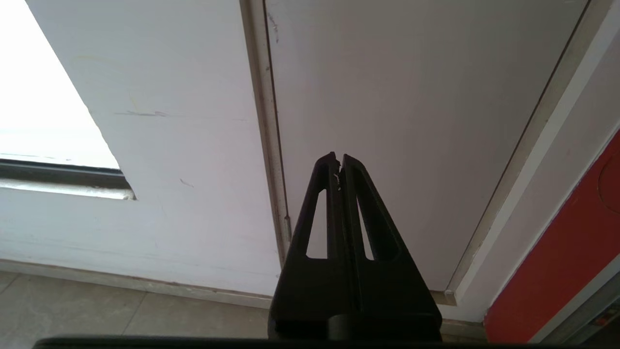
Q: How far away does the spot at (88, 34) sit from the point where this was shot?
A: It's 590 millimeters away.
Q: How far into the scene is the spot at (503, 321), counting from the camera?
A: 872 millimeters, roughly.
Q: Nearer to camera: the spot at (83, 263), or the spot at (565, 73)?
A: The spot at (565, 73) is the nearer one.
Q: Would you say the spot at (34, 230) is behind the spot at (395, 200), depth-wise, from the camera's view?
A: yes
Q: Can you tell how far the spot at (552, 44) is from the camera?
A: Roughly 511 millimeters from the viewpoint.
Q: Work out how far the spot at (83, 263) is from the spot at (88, 34).
A: Close to 1010 millimeters.
Q: How much is the distance from the spot at (503, 321) to the spot at (34, 230)?
A: Roughly 1562 millimeters in a straight line.
